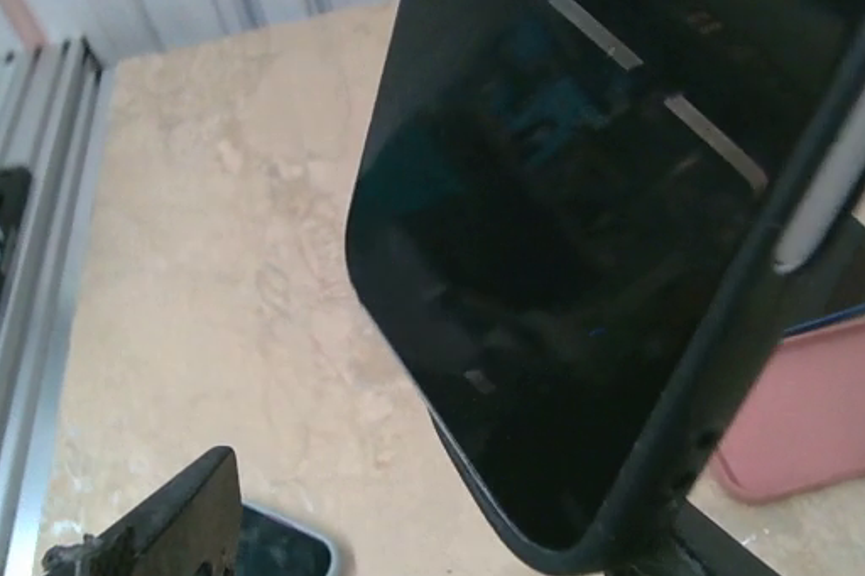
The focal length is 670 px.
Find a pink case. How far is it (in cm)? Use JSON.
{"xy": [842, 402], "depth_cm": 33.3}
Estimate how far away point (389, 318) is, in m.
0.106
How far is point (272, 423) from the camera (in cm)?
36.9
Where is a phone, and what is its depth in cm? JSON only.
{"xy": [698, 144], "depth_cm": 5.8}
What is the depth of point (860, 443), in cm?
31.8
